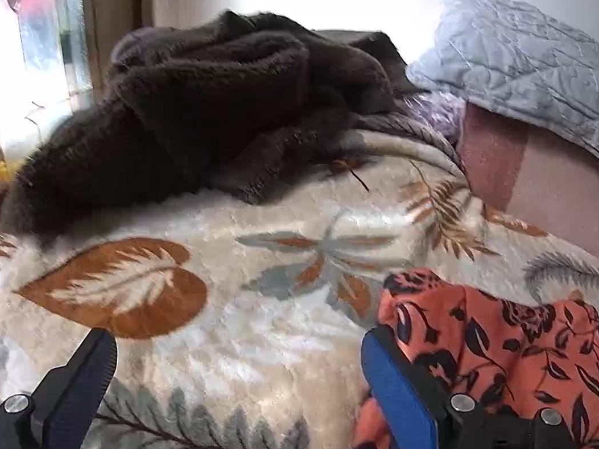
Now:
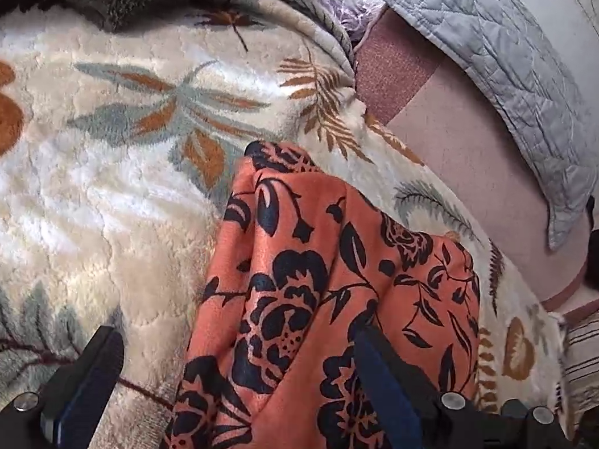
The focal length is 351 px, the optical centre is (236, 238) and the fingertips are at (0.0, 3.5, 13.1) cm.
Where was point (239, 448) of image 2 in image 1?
out of view
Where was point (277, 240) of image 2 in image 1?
[413, 347]
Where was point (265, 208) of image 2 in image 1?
[402, 325]
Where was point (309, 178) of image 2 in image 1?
[432, 293]
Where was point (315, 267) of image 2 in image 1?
[445, 360]
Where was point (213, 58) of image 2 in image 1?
[343, 207]
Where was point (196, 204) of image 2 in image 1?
[352, 333]
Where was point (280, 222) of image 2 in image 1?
[413, 333]
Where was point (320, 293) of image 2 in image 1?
[452, 379]
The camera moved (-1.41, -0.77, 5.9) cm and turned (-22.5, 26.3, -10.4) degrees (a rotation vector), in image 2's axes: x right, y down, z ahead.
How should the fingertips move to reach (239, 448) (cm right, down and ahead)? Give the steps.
In image 1: out of view, so can't triangulate
Depth by eye: about 11.6 cm
Right of the camera: about 0.1 cm
Down from the camera: about 8.0 cm
Offset = (right, down, depth) - fingertips = (0.1, 8.0, 11.6) - (0.0, 3.5, 13.1) = (0.1, 4.5, -1.5) cm
Between the fingers? no
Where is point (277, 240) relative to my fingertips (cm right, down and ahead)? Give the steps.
In image 1: (413, 347)
Lens distortion: too large to triangulate
Depth by eye: about 15.4 cm
Right of the camera = (x - centre x) * depth / focal length = (277 - 236) * 15.4 / 351 = 1.8 cm
Down from the camera = (y - centre y) * depth / focal length = (240 - 238) * 15.4 / 351 = 0.1 cm
Offset = (right, down, depth) - fingertips = (1.8, 0.1, 15.4) - (0.0, 3.5, 13.1) = (1.8, -3.4, 2.3) cm
Between the fingers? no
